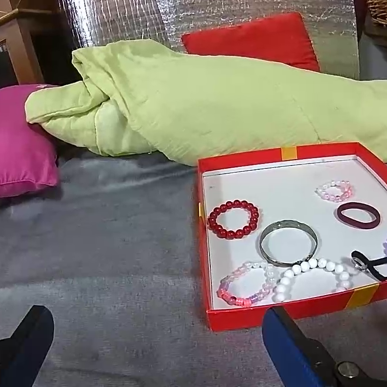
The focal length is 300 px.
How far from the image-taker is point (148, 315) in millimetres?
252

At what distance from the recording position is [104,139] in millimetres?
457

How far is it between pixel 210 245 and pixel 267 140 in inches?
7.91

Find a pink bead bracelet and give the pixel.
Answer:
(246, 284)

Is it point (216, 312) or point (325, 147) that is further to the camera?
point (325, 147)

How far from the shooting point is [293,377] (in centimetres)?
7.8

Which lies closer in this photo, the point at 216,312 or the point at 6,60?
the point at 216,312

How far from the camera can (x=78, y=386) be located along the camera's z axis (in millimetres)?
190

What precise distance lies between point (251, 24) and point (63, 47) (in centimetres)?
65.2

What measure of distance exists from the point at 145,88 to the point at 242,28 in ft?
2.044

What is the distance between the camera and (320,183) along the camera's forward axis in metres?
0.385

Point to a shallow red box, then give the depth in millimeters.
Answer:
(324, 306), 217 millimeters

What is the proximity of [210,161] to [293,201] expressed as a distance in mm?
141

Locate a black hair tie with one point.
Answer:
(380,264)

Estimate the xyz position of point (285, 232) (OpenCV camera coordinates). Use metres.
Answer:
(0.102, 0.041, 0.316)

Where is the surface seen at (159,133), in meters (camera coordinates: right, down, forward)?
(-0.048, -0.087, 0.427)

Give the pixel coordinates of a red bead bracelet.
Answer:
(232, 220)

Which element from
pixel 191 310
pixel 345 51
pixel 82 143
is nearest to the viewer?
pixel 191 310

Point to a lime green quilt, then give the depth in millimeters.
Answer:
(228,104), 421 millimeters

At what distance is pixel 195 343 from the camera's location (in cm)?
22.1

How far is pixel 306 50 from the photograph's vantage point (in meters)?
0.847

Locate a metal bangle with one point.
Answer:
(289, 242)

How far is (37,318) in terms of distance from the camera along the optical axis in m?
0.088
